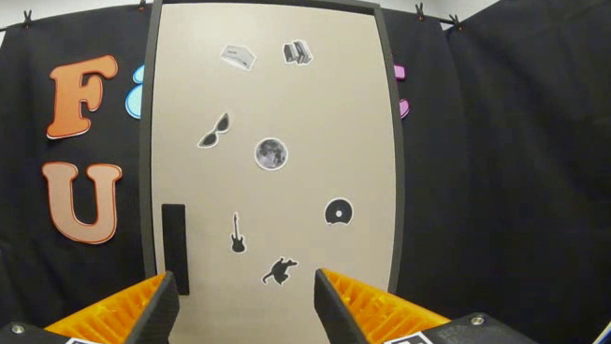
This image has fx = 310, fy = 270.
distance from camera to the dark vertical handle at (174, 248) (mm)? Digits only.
352

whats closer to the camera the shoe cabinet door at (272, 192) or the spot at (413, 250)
shoe cabinet door at (272, 192)

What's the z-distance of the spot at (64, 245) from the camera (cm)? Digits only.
74.3

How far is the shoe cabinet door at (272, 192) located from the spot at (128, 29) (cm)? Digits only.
91.7

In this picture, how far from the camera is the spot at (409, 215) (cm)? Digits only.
105.3

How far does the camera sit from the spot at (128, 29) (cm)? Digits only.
82.3

